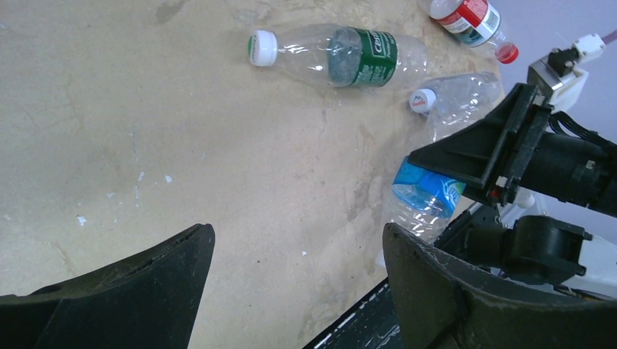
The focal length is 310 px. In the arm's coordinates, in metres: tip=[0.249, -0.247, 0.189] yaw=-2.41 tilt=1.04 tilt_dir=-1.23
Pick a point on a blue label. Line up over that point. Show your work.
Blue label: pixel (434, 183)
Going straight down, the gripper lands at: (203, 215)
Error right in the image ≈ 0.192 m
Error up in the image ≈ 0.032 m
Image right, in the arm's axes = (cos(yaw), sin(yaw)) = (cos(-2.41), sin(-2.41)) = (-0.744, -0.668)
Image up, in the arm's axes = (-sin(yaw), cos(yaw)) = (0.668, -0.744)
Move = error right × image right + error up × image up = 0.192 × (-0.744, -0.668) + 0.032 × (0.668, -0.744) = (-0.121, -0.152) m
Target = tip + move = (0.249, -0.247) + (-0.121, -0.152) = (0.128, -0.399) m
Distance to move = √((-0.121)² + (-0.152)²) = 0.194 m
Lined up before moving (within 0.02 m)? 0.194 ≥ 0.02, so no
